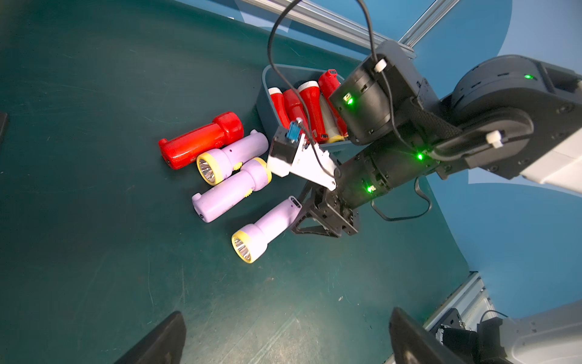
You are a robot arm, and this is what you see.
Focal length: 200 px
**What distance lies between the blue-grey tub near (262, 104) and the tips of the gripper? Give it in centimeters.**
About 33.6 cm from the blue-grey tub near (262, 104).

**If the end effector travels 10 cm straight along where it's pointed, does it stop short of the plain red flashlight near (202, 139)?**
Yes.

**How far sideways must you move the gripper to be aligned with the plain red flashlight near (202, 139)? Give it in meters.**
I'd say 0.124 m left.

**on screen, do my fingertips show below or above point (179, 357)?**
The fingertips appear above point (179, 357) in the picture.

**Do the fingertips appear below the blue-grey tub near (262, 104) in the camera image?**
Yes.

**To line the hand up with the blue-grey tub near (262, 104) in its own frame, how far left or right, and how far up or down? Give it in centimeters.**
It's 4.4 cm left and 5.3 cm up.

